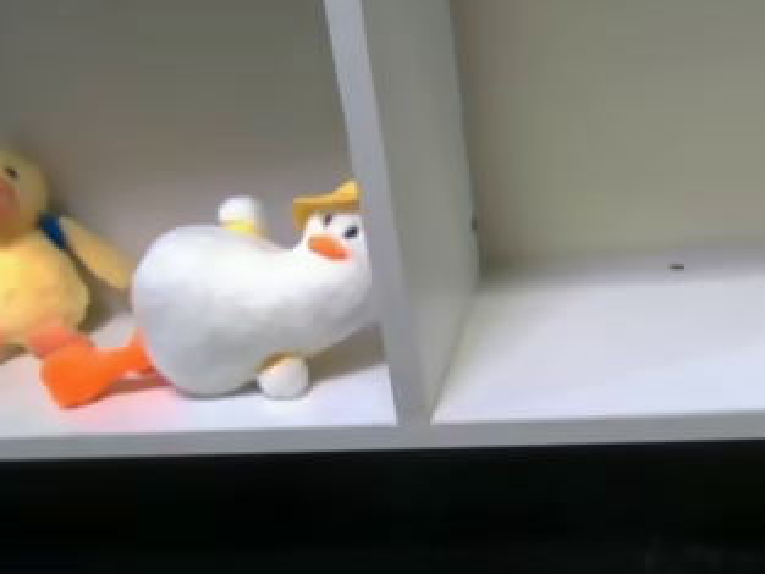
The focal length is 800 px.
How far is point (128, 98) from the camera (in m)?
0.45
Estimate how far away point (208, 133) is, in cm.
44.9
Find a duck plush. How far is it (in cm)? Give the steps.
Location: (250, 301)
Opposite edges: (193, 228), (215, 393)
Apparent size = sqrt((215 - 193)^2 + (393 - 228)^2) = 166 px
Physical size ≈ 7.5 cm
Distance from the camera = focal length * physical size / apparent size = 800 * 7.5 / 166 = 36.1 cm
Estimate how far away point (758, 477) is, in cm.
40.4
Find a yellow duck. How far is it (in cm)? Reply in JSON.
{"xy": [23, 289], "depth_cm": 42.1}
